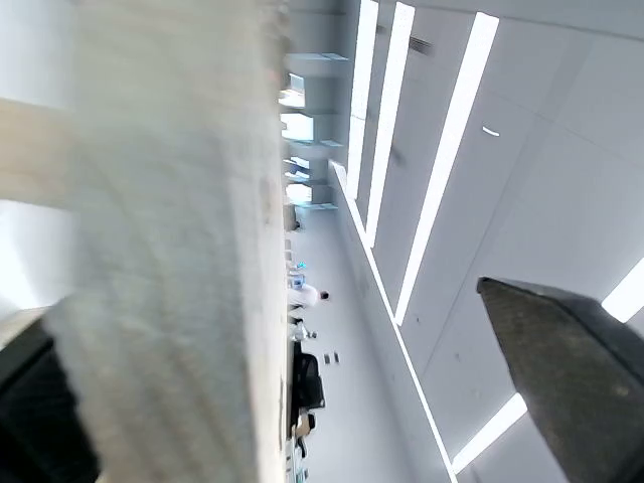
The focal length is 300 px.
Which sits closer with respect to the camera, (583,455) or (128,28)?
(128,28)

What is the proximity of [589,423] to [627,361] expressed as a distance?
0.051ft

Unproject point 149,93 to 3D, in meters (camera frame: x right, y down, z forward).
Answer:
(-0.023, -0.022, 0.039)

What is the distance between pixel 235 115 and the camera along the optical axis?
0.043 metres

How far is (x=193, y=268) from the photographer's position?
4.6cm

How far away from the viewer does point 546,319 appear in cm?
6.7

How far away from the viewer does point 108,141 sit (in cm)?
4.0

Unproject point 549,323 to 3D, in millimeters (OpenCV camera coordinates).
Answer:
(48, 13, 67)

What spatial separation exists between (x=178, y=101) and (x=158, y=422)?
0.165 feet

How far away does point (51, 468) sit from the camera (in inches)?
1.92

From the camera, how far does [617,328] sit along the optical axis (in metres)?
0.058

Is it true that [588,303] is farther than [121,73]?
Yes

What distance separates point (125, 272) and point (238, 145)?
25mm

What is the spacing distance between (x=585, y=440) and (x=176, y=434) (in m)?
0.078

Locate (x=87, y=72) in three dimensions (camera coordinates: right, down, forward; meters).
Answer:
(-0.030, -0.024, 0.038)

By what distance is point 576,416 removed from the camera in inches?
2.43

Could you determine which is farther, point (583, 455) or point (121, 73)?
point (583, 455)

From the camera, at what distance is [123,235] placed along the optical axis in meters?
0.043

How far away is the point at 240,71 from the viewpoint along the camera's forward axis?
0.137 feet

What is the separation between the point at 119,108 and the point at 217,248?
22 millimetres
